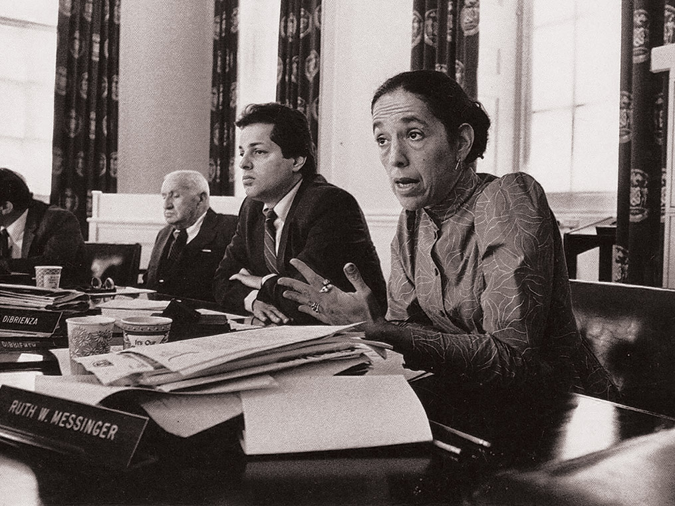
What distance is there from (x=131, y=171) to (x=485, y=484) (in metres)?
5.25

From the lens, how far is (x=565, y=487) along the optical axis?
2.00 ft

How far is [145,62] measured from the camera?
18.1ft

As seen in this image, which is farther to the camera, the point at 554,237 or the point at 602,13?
the point at 602,13

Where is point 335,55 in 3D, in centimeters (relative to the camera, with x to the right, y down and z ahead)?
(-1, -127, 456)

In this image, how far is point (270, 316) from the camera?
5.94 feet

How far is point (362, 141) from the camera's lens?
431 cm

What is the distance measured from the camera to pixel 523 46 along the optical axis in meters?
3.65

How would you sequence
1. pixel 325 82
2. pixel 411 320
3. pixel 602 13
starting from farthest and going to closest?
pixel 325 82, pixel 602 13, pixel 411 320

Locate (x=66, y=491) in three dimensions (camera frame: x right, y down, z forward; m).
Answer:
(-0.22, 0.19, 0.57)

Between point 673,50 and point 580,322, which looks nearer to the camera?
point 580,322

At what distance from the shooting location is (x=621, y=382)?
1216 millimetres

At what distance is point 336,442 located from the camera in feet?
2.22

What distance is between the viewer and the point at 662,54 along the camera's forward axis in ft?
8.13

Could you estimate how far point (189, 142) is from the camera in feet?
18.8

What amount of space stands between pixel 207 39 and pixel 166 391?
5.49m

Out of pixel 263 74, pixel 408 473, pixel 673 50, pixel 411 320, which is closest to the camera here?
pixel 408 473

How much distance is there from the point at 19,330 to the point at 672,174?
212cm

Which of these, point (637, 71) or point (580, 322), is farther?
point (637, 71)

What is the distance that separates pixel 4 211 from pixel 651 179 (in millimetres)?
2953

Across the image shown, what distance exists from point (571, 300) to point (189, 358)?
837 millimetres

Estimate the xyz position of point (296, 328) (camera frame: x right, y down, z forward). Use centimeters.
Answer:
(-5, 10, 91)

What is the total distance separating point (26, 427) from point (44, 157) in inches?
200
